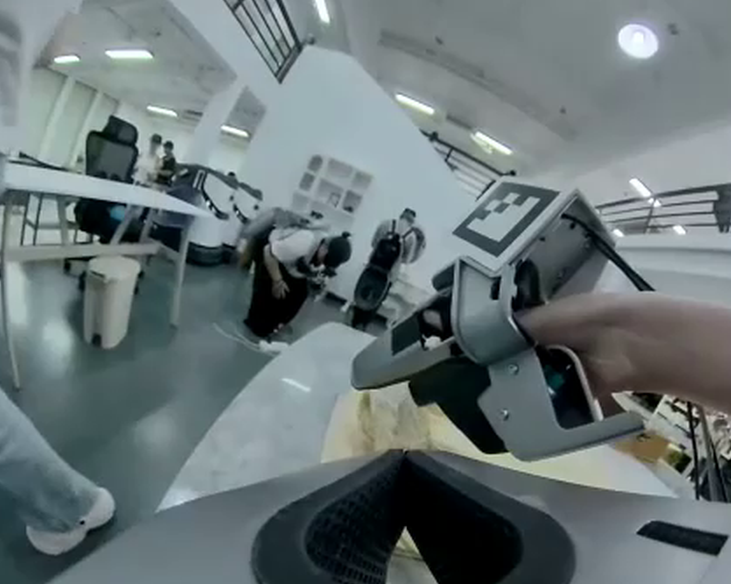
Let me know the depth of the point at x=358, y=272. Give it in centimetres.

390.1 cm

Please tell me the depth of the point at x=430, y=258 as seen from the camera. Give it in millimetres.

3892 mm

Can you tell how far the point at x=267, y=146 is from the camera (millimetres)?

3787 mm

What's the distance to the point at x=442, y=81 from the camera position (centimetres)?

591.4 cm

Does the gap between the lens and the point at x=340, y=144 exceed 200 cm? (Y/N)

Y

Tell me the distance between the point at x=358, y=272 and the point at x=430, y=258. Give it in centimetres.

109.0 cm

